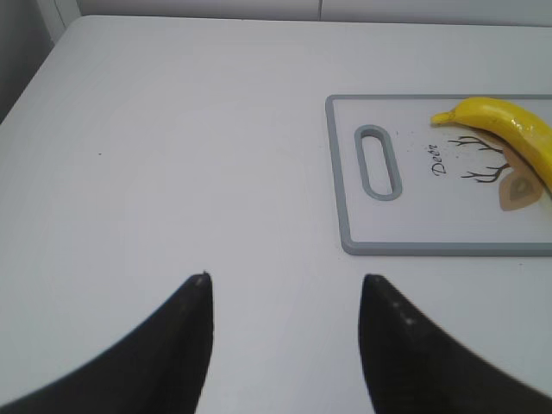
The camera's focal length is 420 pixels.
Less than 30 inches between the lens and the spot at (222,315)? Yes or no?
Yes.
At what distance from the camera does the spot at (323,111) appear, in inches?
Somewhere near 20.6 inches.
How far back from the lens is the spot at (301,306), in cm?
Its depth is about 36.1 centimeters.
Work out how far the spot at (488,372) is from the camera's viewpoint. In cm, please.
It's 7.3 centimeters away.
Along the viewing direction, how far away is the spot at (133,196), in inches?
It's 17.2 inches away.
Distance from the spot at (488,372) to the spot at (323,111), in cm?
Estimated: 47.0 centimeters.
